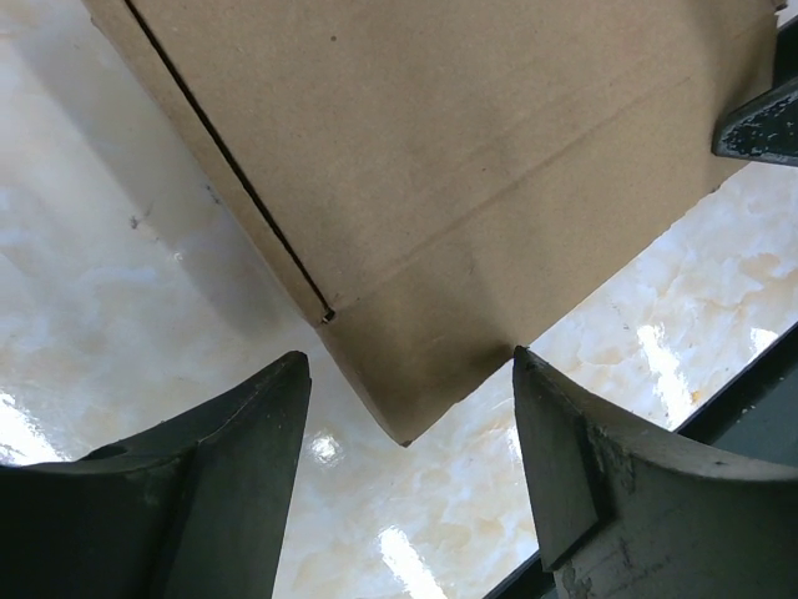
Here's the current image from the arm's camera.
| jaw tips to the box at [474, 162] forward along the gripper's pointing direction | 0.9 in. |
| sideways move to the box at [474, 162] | Right: 0.6 in. |
